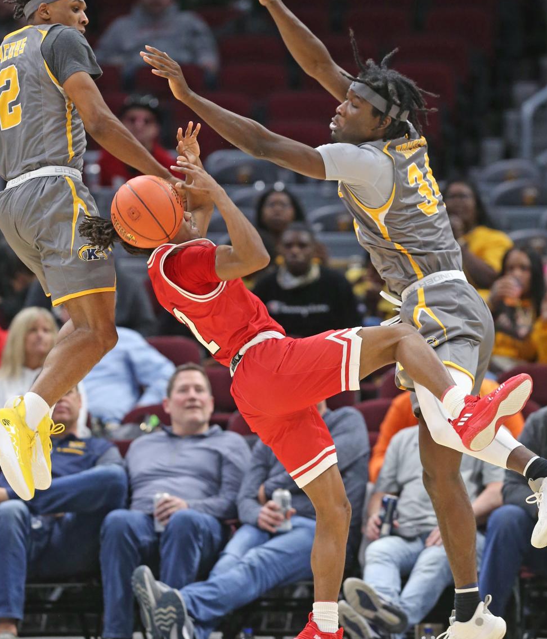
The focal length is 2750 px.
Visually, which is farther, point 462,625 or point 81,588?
point 81,588

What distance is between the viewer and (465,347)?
1054cm

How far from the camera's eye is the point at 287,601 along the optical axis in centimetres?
1418

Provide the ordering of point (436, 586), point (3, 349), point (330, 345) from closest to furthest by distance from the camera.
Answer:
point (330, 345) < point (436, 586) < point (3, 349)

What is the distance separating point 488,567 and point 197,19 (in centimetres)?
1355

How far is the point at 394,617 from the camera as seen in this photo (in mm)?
12870

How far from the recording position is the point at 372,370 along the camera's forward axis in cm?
1023

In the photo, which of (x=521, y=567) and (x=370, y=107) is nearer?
(x=370, y=107)

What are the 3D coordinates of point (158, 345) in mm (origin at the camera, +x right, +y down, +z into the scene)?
(-740, 169, 17745)

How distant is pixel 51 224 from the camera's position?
10.6 metres

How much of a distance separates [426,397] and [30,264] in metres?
2.03

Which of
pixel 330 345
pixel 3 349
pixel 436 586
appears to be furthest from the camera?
pixel 3 349

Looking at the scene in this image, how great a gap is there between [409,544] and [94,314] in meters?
3.90

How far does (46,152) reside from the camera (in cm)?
1067

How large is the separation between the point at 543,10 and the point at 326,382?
19.7 metres

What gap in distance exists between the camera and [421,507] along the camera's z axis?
14.3 meters

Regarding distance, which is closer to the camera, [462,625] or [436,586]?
[462,625]

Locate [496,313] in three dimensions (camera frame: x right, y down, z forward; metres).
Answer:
(1.40, -0.04, 17.28)

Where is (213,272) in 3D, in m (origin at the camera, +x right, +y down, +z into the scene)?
(-0.22, -0.17, 10.16)

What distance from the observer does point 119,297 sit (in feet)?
59.2

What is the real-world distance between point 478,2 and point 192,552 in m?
14.8

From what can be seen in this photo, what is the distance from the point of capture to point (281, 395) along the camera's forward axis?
10133 millimetres

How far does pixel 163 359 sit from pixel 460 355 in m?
6.88
